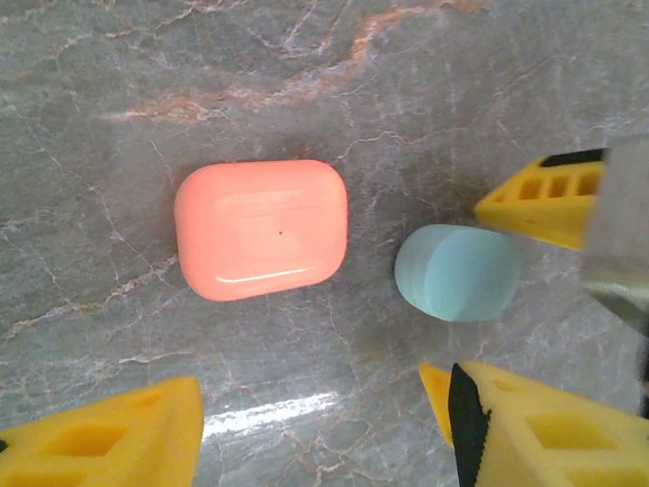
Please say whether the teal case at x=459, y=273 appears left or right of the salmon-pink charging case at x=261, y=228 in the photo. Right.
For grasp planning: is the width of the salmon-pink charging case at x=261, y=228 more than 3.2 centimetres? Yep.
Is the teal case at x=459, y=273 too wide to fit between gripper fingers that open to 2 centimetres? Yep.
